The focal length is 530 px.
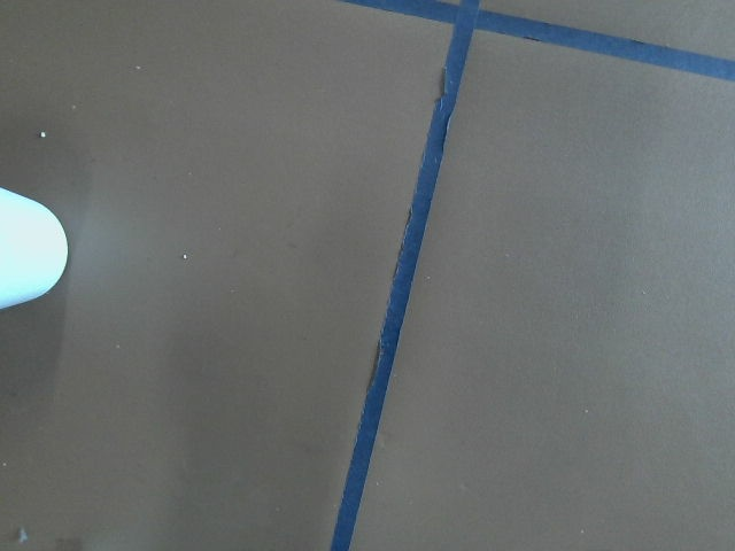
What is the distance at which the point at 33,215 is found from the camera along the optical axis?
27.1 centimetres

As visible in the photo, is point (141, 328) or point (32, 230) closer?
point (32, 230)

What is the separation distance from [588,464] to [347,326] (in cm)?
14.7

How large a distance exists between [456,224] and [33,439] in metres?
0.267

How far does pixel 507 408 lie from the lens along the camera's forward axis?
28.3 centimetres

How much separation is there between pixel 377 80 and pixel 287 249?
102 mm

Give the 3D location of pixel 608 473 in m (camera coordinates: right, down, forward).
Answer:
(0.126, 0.106, 0.280)

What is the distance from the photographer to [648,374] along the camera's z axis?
27.8cm

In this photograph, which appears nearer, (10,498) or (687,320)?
(687,320)

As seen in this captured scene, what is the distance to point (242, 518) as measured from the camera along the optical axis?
0.963 ft

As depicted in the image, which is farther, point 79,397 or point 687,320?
point 79,397

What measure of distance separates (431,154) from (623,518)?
8.57 inches

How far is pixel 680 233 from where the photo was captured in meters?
0.275

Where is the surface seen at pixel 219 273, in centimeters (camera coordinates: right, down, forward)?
(-8.2, 0.0, 29.2)

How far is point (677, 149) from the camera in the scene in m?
0.274

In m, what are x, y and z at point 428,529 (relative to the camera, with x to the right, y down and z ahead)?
(0.032, 0.138, 0.287)

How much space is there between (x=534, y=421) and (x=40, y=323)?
0.914 feet

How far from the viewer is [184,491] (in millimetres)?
296

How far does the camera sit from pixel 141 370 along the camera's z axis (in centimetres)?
29.6

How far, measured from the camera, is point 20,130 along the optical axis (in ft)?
0.977

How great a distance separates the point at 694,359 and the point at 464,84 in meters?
0.188
